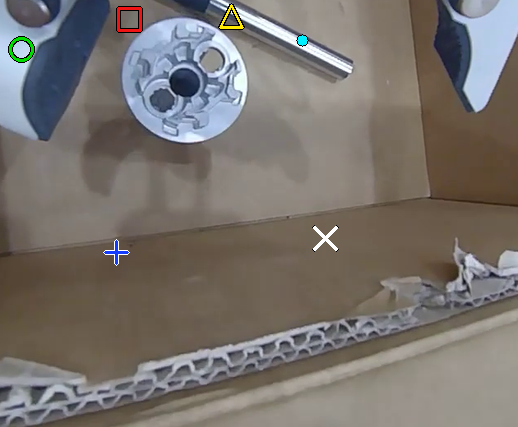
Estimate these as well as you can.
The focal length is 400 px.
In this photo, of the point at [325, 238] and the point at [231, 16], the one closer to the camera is the point at [325, 238].
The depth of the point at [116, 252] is 19 cm.
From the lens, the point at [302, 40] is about 24 cm away.
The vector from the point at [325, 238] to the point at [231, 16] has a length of 14 cm.
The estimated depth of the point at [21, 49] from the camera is 7 cm.
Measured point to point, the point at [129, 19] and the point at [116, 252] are 13 cm apart.
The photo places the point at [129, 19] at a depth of 21 cm.
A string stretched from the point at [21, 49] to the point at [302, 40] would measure 20 cm.
